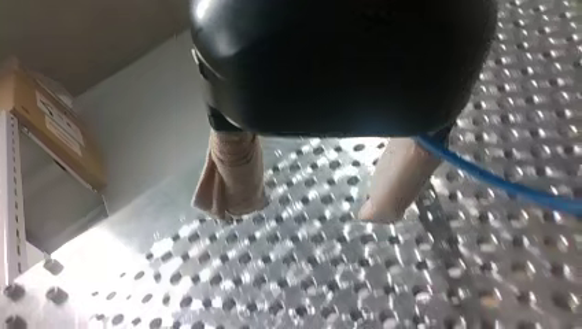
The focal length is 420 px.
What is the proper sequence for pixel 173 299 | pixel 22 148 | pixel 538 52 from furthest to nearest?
pixel 22 148 > pixel 538 52 > pixel 173 299

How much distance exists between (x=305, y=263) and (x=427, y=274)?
0.208 feet

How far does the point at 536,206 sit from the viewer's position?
0.20 m

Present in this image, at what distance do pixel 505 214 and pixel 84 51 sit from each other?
234.8 cm

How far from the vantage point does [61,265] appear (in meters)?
0.29

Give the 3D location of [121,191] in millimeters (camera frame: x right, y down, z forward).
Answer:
(-624, 50, 1498)

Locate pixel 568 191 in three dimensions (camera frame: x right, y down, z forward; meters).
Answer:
(0.131, 0.007, 0.201)

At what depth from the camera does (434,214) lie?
218 mm

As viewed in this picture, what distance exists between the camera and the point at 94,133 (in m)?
1.83

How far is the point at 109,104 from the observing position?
2.00m

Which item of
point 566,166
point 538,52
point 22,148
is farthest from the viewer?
point 22,148

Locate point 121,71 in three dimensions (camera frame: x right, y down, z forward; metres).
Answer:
(-0.919, -0.557, 2.208)

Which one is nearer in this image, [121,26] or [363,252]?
[363,252]

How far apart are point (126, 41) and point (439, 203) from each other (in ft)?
7.61

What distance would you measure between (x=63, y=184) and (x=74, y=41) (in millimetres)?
1064

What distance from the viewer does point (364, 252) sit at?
21.8cm

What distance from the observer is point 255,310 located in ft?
0.71

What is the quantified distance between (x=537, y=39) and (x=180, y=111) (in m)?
1.59

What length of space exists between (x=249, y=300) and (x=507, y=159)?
0.518 feet

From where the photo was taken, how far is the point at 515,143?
231mm

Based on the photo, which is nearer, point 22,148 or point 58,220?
point 22,148

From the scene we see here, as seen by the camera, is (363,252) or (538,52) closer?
(363,252)

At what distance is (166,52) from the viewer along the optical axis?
2179 mm
